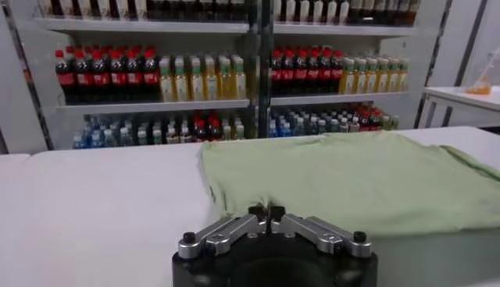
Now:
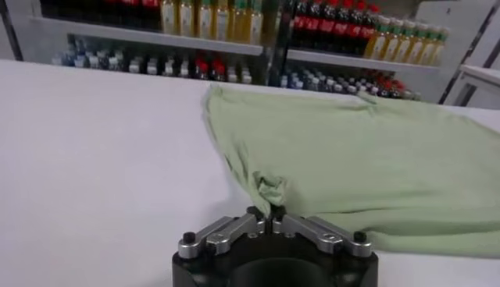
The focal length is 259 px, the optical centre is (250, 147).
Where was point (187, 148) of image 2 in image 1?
[191, 195]
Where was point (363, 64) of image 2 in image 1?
[339, 99]
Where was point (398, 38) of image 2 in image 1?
[365, 74]
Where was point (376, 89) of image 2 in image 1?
[357, 118]
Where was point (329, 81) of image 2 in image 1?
[312, 118]
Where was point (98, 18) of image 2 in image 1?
[110, 98]
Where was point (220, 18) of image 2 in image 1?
[210, 82]
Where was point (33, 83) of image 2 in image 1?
[79, 165]
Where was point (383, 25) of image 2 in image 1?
[349, 65]
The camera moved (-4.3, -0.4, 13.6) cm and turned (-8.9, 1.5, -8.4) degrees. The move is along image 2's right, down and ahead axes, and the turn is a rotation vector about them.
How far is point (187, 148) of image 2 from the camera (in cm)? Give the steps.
Match in image 1: (191, 195)
Lens distortion: small
With the camera's turn undone = (191, 195) rotated by (8.9, -1.5, 8.4) degrees = (181, 145)
Disparity in x = 181 - 187 = -6 px, too small to triangulate
Depth ≈ 29.9 cm
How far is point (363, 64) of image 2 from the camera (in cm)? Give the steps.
Match in image 1: (339, 99)
Lens distortion: small
With the camera's turn undone = (339, 99) rotated by (8.9, -1.5, 8.4) degrees = (344, 70)
Disparity in x = 344 - 363 = -19 px
Pixels from centre = 344 - 250 = 94 px
Depth = (focal length · move right - pixels from centre · move ahead) / disparity = (259 · (-4.3) - 94 · 13.6) / (-19) = (-1113.7 - 1278.4) / (-19) = -2392.1 / (-19) = 125.9 cm
